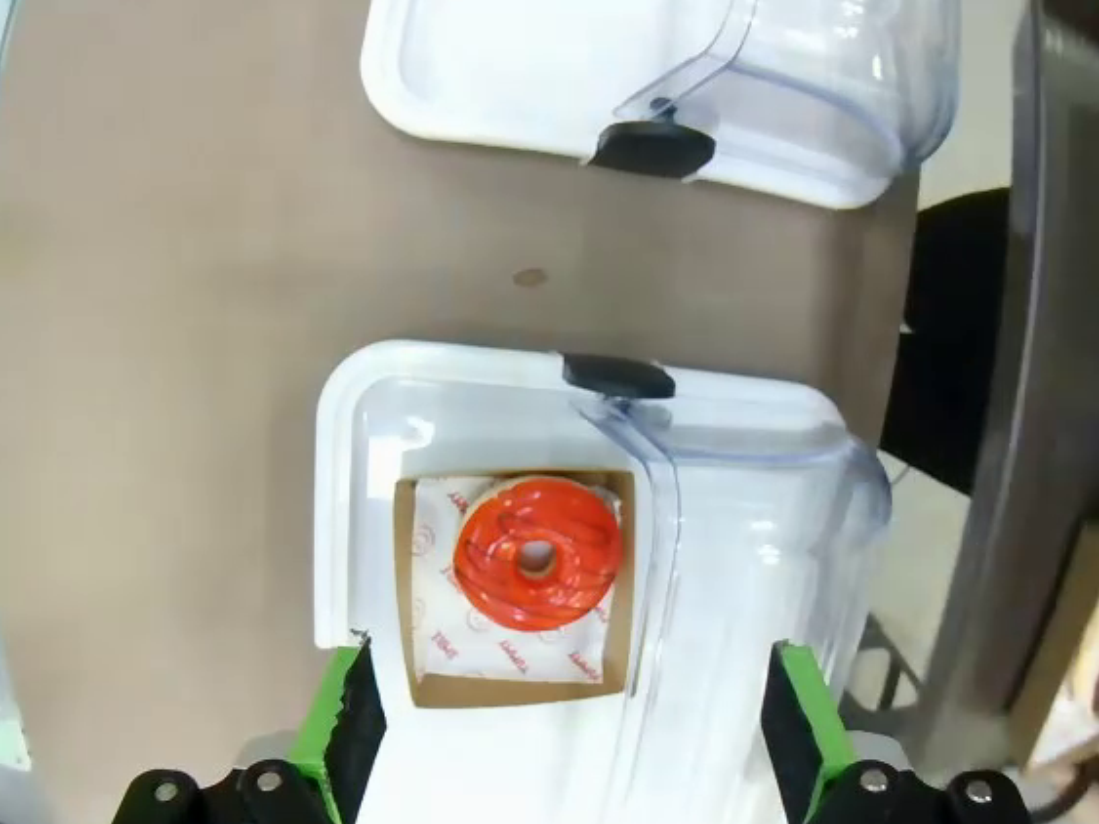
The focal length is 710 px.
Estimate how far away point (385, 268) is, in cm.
36.7
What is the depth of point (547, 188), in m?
0.37
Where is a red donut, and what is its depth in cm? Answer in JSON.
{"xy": [553, 510], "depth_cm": 37.5}
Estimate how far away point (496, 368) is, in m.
0.36
